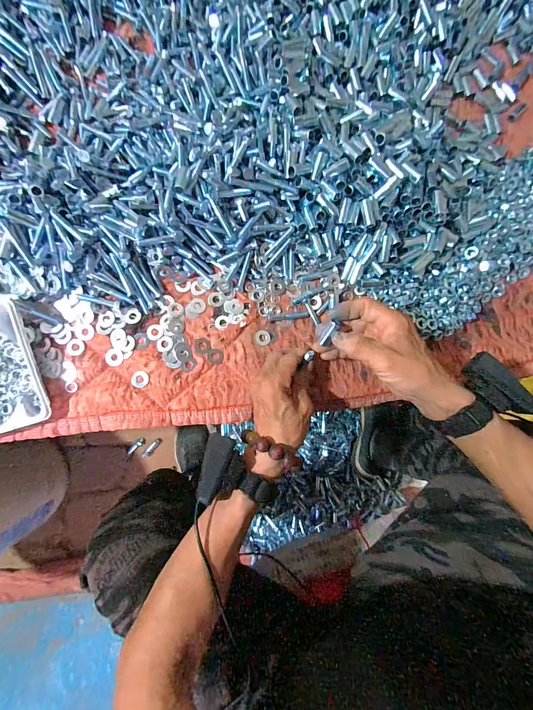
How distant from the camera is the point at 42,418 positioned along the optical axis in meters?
0.377

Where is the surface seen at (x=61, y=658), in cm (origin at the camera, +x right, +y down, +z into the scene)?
(-51.1, 75.8, 78.1)

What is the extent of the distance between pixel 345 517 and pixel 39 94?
1008 mm

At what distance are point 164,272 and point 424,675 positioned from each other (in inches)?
24.26

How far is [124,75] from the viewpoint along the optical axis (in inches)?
17.02

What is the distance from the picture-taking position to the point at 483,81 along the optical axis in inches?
19.16

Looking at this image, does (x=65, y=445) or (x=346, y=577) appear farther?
(x=65, y=445)

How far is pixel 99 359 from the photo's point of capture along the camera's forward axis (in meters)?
0.408

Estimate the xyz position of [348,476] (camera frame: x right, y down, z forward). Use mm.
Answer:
(217, 322, 825)

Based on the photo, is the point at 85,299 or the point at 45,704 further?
the point at 45,704

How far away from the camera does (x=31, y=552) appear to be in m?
0.748

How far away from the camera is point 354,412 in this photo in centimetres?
84.6

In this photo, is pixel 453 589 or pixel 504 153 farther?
pixel 504 153

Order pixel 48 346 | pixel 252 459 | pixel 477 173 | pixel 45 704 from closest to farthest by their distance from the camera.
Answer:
1. pixel 252 459
2. pixel 48 346
3. pixel 477 173
4. pixel 45 704

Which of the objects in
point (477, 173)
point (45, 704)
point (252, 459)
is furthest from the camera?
point (45, 704)

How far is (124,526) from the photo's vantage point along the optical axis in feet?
1.151

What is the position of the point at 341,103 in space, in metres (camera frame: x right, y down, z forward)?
(0.106, -0.356, 0.442)

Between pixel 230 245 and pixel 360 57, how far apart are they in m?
0.349

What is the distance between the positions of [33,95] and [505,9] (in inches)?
27.60

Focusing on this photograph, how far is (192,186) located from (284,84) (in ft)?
0.598

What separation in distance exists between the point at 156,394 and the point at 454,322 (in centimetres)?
42.5

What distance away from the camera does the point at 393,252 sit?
420mm

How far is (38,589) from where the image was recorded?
77.2 cm
